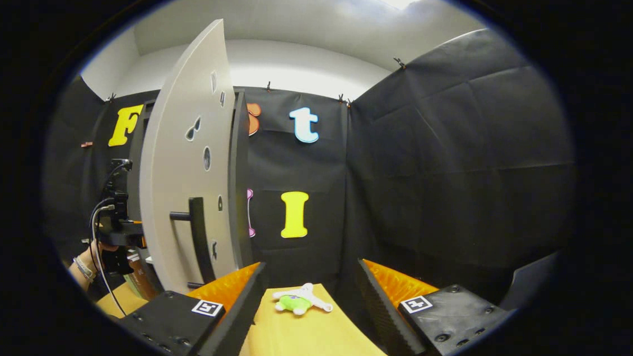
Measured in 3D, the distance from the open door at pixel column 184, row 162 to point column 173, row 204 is 2.4 in.
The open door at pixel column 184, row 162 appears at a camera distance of 6.7 in.
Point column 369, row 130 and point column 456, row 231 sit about 29.4 in from each other.
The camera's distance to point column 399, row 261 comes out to 27.1 in.
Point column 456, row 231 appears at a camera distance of 18.6 in.
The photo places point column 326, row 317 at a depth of 19.9 in.
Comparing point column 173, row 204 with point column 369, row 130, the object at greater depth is point column 369, row 130.
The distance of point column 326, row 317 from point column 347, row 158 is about 39.6 in.
